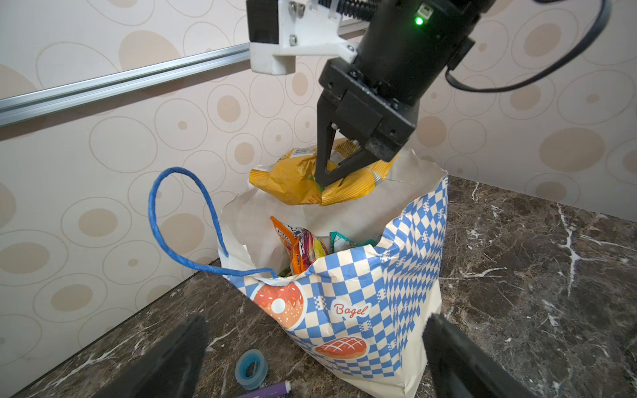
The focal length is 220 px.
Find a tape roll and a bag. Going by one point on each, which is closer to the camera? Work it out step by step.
Tape roll: at (252, 366), depth ≈ 38.0 cm
Bag: at (396, 276), depth ≈ 22.5 cm
Comparison: 22.5 < 38.0
Closer to the camera: bag
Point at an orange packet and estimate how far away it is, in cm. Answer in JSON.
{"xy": [296, 248], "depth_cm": 37.1}
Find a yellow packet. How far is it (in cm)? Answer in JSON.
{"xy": [292, 178], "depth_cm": 23.5}
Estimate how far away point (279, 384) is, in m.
0.34
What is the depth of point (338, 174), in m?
0.21
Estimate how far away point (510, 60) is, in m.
0.55
